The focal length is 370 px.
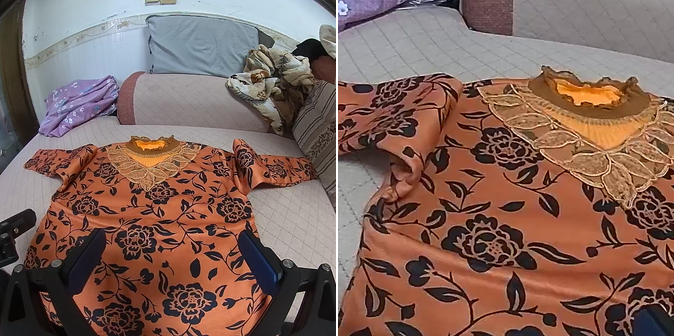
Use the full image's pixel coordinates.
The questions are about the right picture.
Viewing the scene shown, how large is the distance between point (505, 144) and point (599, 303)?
18.9 centimetres

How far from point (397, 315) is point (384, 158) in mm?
167

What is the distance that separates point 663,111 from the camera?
0.45 meters

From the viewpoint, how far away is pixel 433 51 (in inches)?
20.52

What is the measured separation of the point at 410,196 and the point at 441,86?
0.14 m

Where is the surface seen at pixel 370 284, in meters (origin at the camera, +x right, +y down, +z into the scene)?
(-0.103, 0.088, 0.260)

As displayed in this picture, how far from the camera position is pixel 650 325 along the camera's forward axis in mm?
96

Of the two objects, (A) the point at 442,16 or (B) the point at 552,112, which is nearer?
(B) the point at 552,112

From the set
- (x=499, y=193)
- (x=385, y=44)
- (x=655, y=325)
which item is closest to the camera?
(x=655, y=325)

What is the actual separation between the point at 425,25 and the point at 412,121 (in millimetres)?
312

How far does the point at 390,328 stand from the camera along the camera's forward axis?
0.795 ft

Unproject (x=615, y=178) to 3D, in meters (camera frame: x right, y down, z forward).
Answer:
(0.112, 0.009, 0.364)

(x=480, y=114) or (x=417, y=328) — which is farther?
(x=480, y=114)

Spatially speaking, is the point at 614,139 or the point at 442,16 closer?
the point at 614,139

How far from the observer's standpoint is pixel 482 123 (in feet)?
1.34

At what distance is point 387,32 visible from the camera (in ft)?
1.82

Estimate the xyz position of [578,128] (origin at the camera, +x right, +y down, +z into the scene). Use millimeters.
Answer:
(82, -46, 414)

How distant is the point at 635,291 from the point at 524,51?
15.41 inches

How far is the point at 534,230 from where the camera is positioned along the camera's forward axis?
31.7cm

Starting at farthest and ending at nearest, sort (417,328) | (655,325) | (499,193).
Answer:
(499,193), (417,328), (655,325)

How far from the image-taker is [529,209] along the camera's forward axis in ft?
1.09

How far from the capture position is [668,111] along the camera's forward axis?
1.467 feet

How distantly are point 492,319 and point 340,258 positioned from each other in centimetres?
13.6
